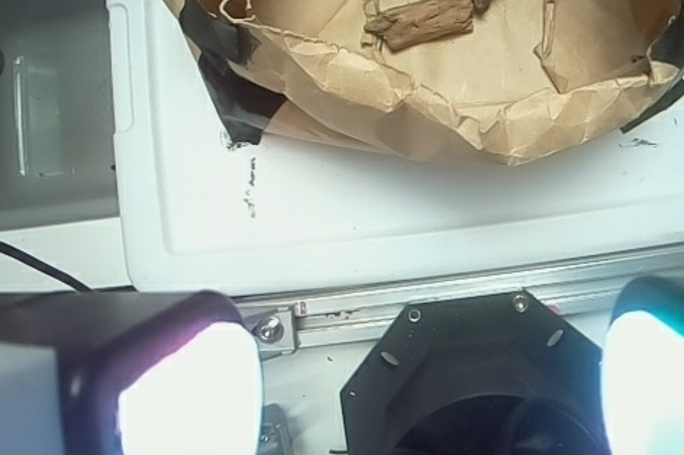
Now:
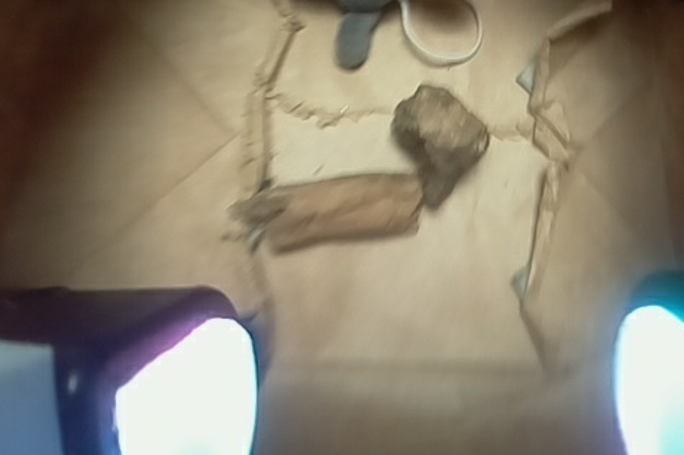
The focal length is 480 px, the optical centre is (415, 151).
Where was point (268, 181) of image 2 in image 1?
[380, 13]
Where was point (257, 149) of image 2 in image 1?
out of view
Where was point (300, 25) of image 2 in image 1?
out of view
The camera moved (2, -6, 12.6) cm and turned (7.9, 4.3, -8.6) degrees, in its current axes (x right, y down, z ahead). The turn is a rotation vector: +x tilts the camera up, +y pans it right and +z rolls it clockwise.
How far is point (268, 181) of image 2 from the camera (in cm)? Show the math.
In image 1: (380, 13)
Lens distortion: small
With the camera's turn undone = (380, 13) rotated by (-7.9, -4.3, 8.6) degrees = (361, 75)
Disparity in y = 75 - 181 = -106 px
Pixels from centre = 75 - 151 = -76 px
Depth = (focal length · move down - pixels from centre · move ahead) / disparity = (480 · (-6) - (-76) · 12.6) / (-106) = (-2880 - (-957.6)) / (-106) = -1922.4 / (-106) = 18.1 cm
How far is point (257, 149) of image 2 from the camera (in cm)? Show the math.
In image 1: out of view, so can't triangulate
Estimated depth ≈ 17.9 cm
